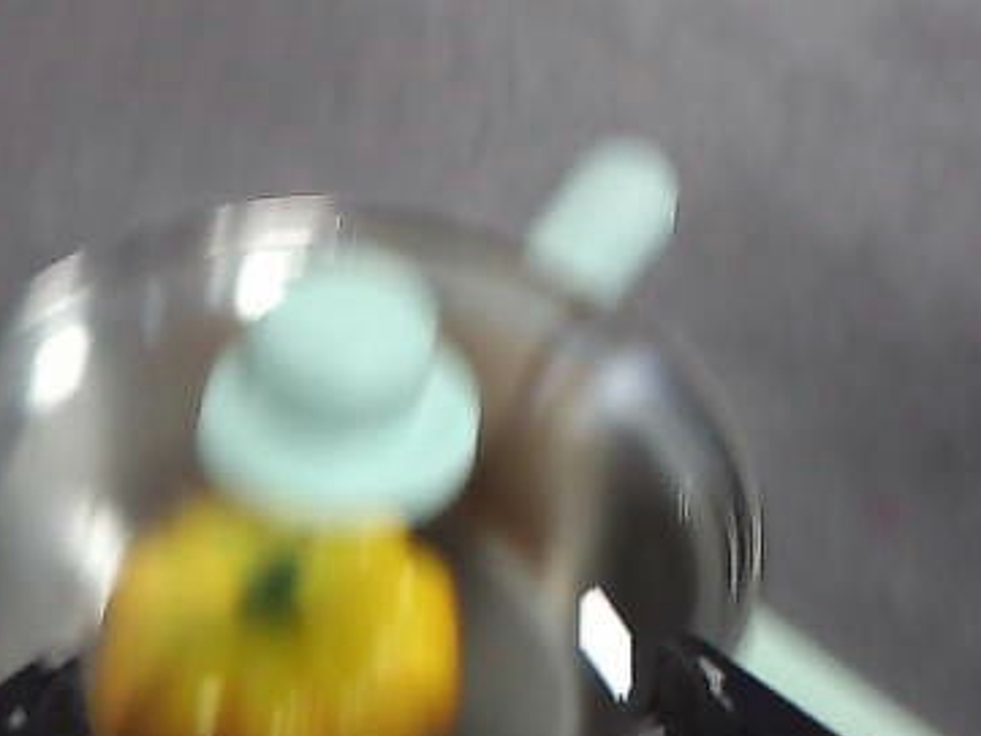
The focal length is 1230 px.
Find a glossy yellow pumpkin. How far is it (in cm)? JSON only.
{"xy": [275, 677], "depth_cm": 23.5}
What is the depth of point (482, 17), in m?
0.605
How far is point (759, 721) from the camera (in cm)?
9.9
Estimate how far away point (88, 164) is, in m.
0.515
